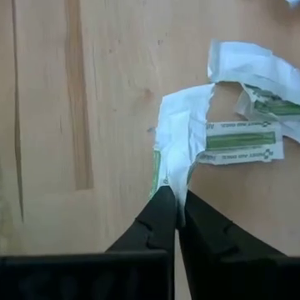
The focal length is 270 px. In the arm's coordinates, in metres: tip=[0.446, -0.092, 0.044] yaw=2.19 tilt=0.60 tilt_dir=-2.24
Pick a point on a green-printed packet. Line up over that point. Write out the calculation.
Green-printed packet: pixel (170, 178)
Going straight down, the gripper lands at: (184, 202)
Error right in the image ≈ -0.004 m
Error up in the image ≈ 0.009 m
Image right, in the arm's axes = (cos(yaw), sin(yaw)) = (cos(2.19), sin(2.19)) = (-0.580, 0.814)
Image up, in the arm's axes = (-sin(yaw), cos(yaw)) = (-0.814, -0.580)
Move = error right · image right + error up · image up = -0.004 · (-0.580, 0.814) + 0.009 · (-0.814, -0.580) = (-0.005, -0.008) m
New position = tip + move = (0.446, -0.092) + (-0.005, -0.008) = (0.441, -0.100) m
Length of the move = √((-0.005)² + (-0.008)²) = 0.009 m
Lined up to begin with (within 0.02 m)? 0.009 < 0.02, so yes
